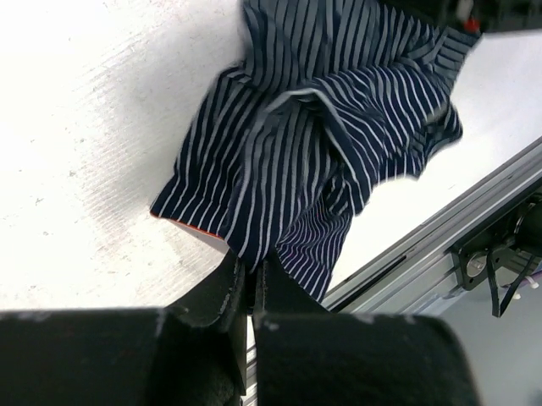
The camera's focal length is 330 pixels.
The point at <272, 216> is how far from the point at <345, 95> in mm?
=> 104
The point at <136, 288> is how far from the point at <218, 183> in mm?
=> 94
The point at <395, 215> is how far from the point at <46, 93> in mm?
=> 270
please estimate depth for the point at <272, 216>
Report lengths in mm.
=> 146
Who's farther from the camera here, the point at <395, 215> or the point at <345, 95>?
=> point at <395, 215>
